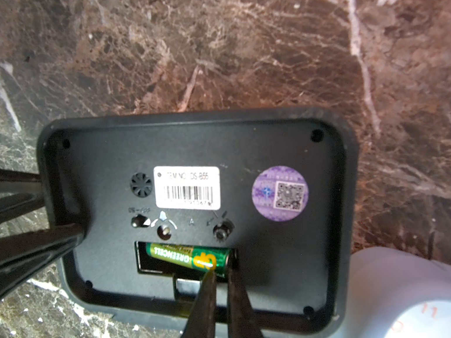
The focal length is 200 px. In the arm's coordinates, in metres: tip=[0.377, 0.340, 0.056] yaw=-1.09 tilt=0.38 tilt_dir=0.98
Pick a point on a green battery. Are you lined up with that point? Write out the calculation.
Green battery: pixel (188, 256)
Spot straight below the gripper: (221, 279)
Error right in the picture ≈ -0.017 m
Error up in the picture ≈ 0.009 m
Picture right, in the arm's axes = (cos(yaw), sin(yaw)) = (cos(-1.09), sin(-1.09)) = (0.462, -0.887)
Picture up, in the arm's axes = (-sin(yaw), cos(yaw)) = (0.887, 0.462)
Move = error right × picture right + error up × picture up = -0.017 × (0.462, -0.887) + 0.009 × (0.887, 0.462) = (0.000, 0.019) m
New position = tip + move = (0.377, 0.340) + (0.000, 0.019) = (0.377, 0.359) m
Length of the move = √(0.000² + 0.019²) = 0.019 m
Lined up (within 0.02 m)? 0.019 < 0.02, so yes
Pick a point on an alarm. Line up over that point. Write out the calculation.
Alarm: pixel (214, 197)
Spot straight below the gripper: (221, 279)
Error right in the picture ≈ -0.003 m
Error up in the picture ≈ 0.038 m
Picture right, in the arm's axes = (cos(yaw), sin(yaw)) = (cos(-1.09), sin(-1.09)) = (0.462, -0.887)
Picture up, in the arm's axes = (-sin(yaw), cos(yaw)) = (0.887, 0.462)
Move = error right × picture right + error up × picture up = -0.003 × (0.462, -0.887) + 0.038 × (0.887, 0.462) = (0.032, 0.020) m
New position = tip + move = (0.377, 0.340) + (0.032, 0.020) = (0.409, 0.360) m
Length of the move = √(0.032² + 0.020²) = 0.038 m
Lined up before moving (within 0.02 m)? 0.038 ≥ 0.02, so no
